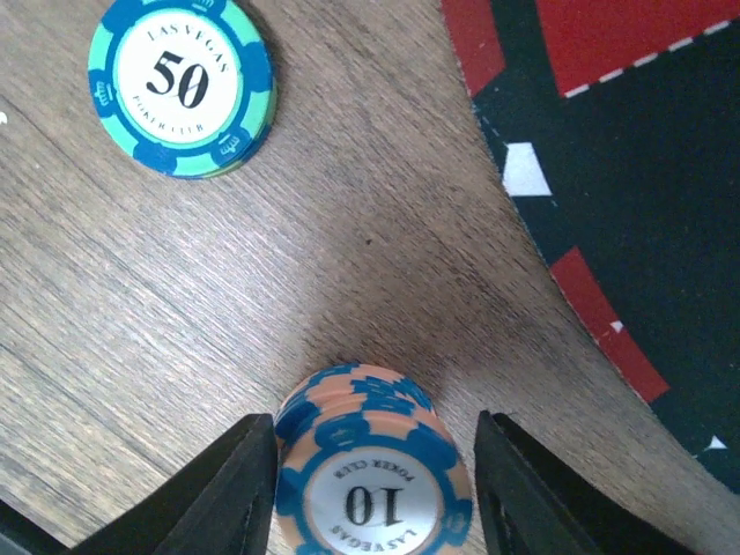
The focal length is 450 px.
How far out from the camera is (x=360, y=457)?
3.35 inches

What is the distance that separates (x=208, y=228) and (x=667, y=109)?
0.354 ft

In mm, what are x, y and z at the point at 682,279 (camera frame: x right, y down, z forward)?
(74, 0, 105)

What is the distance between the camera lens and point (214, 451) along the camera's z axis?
0.239 feet

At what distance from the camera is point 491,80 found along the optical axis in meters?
0.097

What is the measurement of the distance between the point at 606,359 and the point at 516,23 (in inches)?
3.22

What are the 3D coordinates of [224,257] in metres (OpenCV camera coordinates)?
(-0.035, -0.005, 0.111)

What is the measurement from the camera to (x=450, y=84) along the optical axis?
0.100 m

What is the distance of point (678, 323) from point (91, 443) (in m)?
0.156

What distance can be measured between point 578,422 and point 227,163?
108 mm

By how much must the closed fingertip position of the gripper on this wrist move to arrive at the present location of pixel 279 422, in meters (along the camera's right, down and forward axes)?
(-0.021, -0.003, 0.003)

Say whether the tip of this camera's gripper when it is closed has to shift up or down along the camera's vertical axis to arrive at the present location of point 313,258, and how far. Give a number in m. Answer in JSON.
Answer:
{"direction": "up", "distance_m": 0.039}

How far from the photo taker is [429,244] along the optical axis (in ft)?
0.356

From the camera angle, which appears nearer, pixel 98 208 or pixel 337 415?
pixel 337 415

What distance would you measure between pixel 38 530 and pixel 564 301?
6.39 inches

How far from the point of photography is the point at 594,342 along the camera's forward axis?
112 millimetres

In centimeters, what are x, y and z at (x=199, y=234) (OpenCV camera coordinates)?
(-4.1, -1.1, 11.0)

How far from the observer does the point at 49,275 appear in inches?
4.49

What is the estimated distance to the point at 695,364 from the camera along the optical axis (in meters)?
0.109

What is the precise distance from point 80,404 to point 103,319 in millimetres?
26

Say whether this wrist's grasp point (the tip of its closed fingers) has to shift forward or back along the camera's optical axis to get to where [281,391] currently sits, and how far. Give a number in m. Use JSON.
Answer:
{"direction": "forward", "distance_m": 0.023}

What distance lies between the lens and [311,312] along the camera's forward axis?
0.113 m

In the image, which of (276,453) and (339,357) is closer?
(276,453)

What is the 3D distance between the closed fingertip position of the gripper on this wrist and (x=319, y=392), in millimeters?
16
